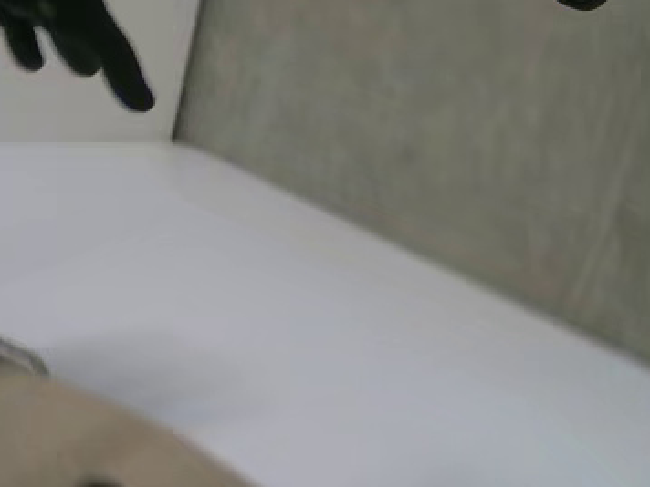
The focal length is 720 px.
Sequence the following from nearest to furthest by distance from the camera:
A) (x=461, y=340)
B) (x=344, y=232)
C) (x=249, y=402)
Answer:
(x=249, y=402), (x=461, y=340), (x=344, y=232)

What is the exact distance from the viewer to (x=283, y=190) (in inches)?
34.77

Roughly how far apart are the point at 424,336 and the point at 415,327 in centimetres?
1.3

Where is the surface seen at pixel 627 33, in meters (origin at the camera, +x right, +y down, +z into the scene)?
(0.265, -0.184, 0.628)

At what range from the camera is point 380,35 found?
30.67 inches

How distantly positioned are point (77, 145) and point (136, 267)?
34.5cm

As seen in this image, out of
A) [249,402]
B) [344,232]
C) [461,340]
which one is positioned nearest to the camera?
[249,402]

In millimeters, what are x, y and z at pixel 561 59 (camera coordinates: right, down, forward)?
(219, -172, 666)

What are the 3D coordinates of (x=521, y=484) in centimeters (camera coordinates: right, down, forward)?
(11.2, 13.7, 43.4)

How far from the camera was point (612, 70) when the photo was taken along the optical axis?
0.640 meters

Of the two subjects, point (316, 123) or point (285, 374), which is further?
point (316, 123)

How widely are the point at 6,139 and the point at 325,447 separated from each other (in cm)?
54.8

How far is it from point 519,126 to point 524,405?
0.290 m

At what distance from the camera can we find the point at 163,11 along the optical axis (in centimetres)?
89.0

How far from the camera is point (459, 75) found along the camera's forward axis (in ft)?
2.392

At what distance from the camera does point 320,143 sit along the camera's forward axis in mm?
846

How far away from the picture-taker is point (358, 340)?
54.7 centimetres

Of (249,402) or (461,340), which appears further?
(461,340)

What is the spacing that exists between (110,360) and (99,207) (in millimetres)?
256

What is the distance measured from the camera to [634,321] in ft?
2.167

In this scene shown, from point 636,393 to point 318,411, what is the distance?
29.3 cm

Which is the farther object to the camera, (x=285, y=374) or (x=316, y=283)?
(x=316, y=283)

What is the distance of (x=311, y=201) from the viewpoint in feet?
2.827
